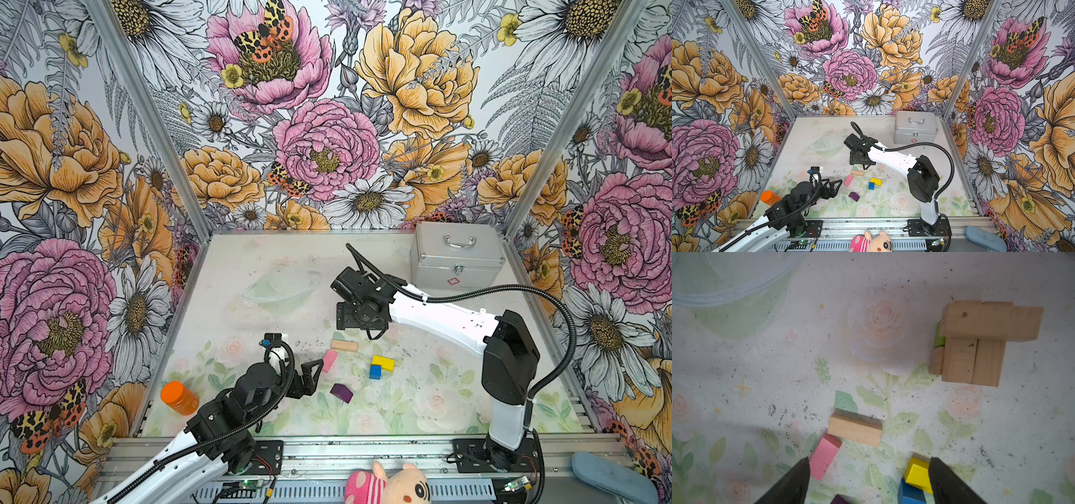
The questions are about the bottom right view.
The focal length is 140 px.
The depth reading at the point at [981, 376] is 6 in.
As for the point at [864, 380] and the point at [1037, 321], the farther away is the point at [864, 380].
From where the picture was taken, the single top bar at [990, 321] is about 5 in away.
